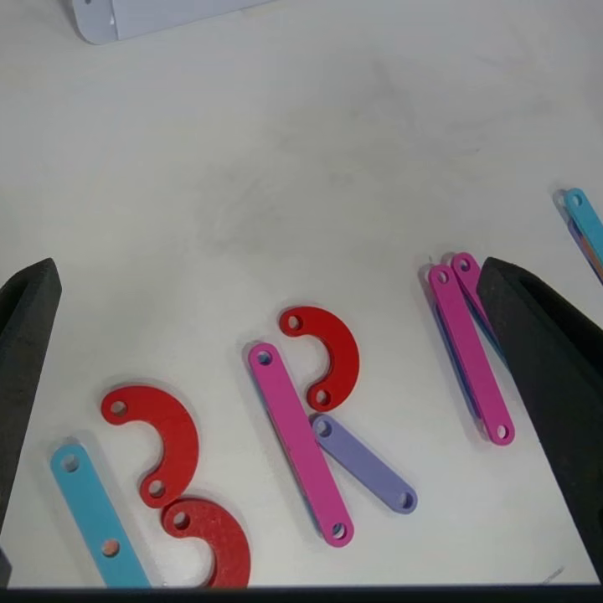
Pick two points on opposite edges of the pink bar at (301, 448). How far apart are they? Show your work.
Real span ≈ 13.1 cm
Opposite edges: (257, 344), (343, 545)
Apparent span = √((343 - 257)² + (545 - 344)²) = 219 px
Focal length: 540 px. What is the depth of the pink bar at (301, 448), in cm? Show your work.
Depth = focal length × real span / apparent span = 540 × 13.1 / 219 = 32.3 cm
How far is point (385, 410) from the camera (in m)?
0.358
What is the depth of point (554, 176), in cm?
43.6
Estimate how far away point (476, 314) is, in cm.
38.7
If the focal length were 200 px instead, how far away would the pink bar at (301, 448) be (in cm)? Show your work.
Depth = focal length × real span / apparent span = 200 × 13.1 / 219 = 12.0 cm
